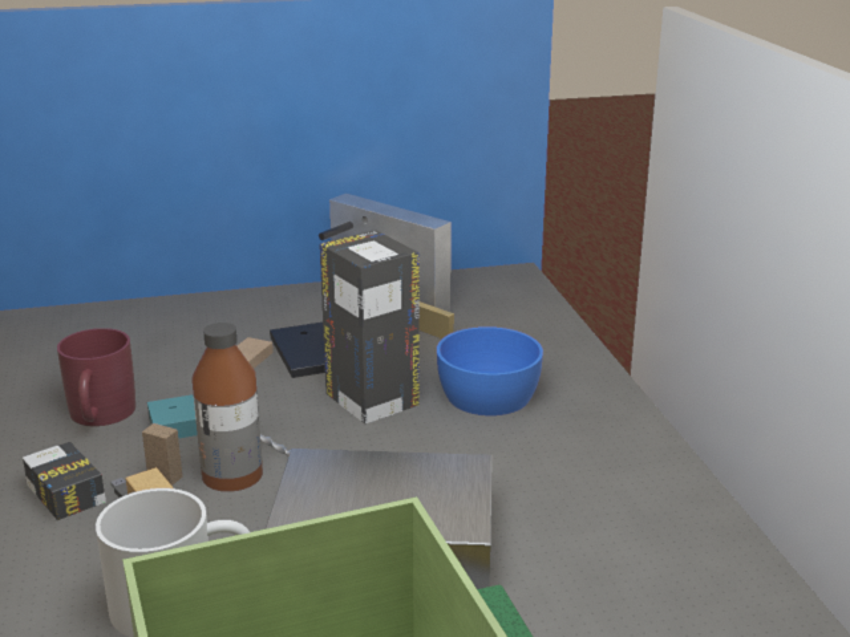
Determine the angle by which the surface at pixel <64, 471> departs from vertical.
90°
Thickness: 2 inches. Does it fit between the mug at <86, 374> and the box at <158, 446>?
yes
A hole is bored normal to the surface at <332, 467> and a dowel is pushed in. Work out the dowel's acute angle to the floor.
90°
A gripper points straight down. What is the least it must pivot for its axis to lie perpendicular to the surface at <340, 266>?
89°
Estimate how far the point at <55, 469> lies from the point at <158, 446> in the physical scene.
4 inches
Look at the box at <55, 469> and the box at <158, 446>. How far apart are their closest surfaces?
2 inches
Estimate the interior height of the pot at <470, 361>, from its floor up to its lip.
2 inches
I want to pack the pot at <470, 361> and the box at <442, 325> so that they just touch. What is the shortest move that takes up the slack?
3 inches
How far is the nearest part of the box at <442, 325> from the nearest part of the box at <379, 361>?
5 inches
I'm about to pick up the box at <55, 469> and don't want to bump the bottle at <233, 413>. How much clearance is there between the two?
4 inches
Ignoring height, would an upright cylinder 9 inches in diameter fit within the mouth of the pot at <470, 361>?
no
